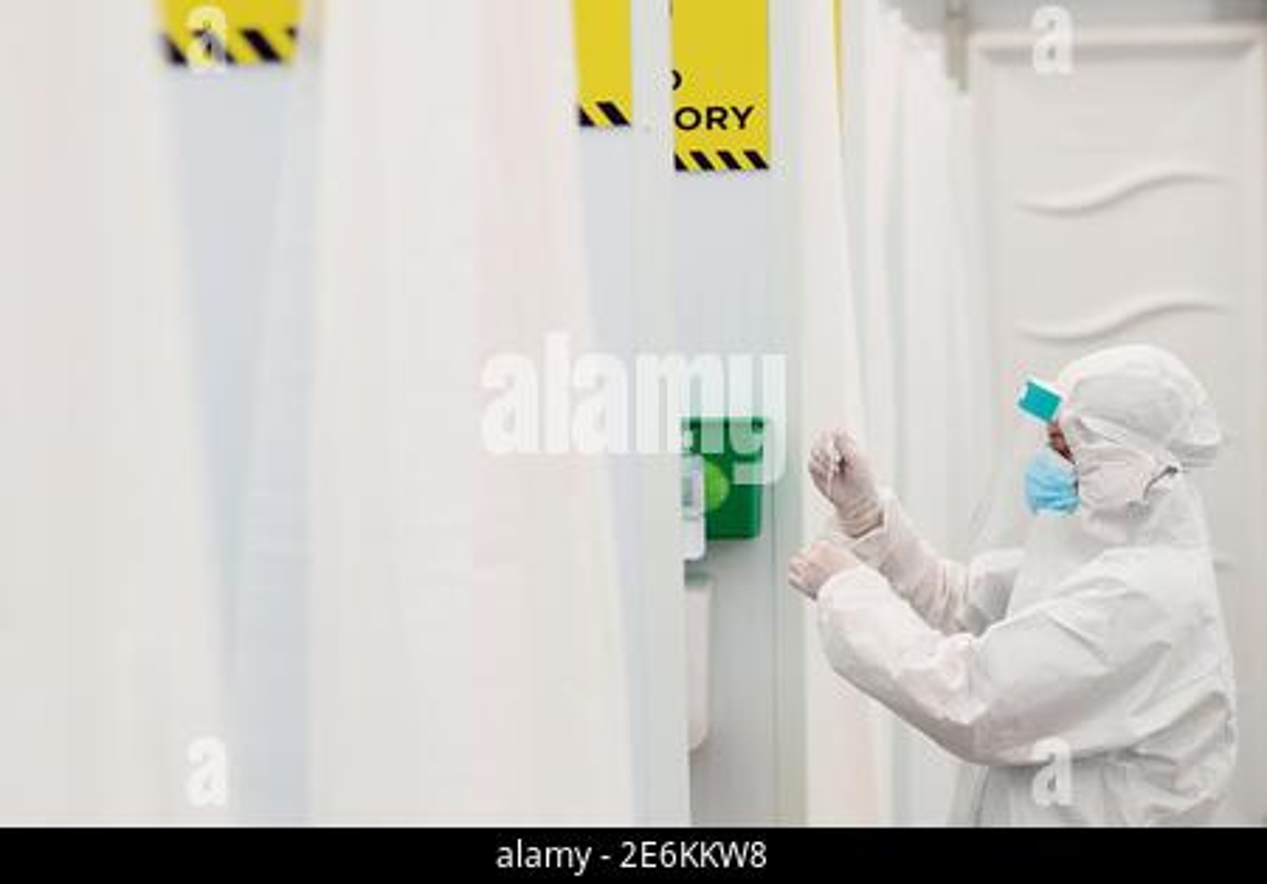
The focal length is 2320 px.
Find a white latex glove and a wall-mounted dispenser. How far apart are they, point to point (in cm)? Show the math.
White latex glove: pixel (846, 482), depth ≈ 396.9 cm
Wall-mounted dispenser: pixel (730, 471), depth ≈ 420.6 cm
Difference in the image plane ≈ 18.9 cm
Depth difference = 420.6 − 396.9 = 23.7 cm
Straight-line distance = √(difference in the image plane² + depth difference²) = √(18.9² + 23.7²) = 30.3 cm
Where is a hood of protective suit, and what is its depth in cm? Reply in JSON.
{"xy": [1133, 423], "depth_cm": 369.0}
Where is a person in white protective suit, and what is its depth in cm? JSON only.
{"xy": [1054, 612], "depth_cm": 354.2}
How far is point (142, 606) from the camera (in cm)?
229.0
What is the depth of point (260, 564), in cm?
255.8
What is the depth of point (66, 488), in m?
2.274
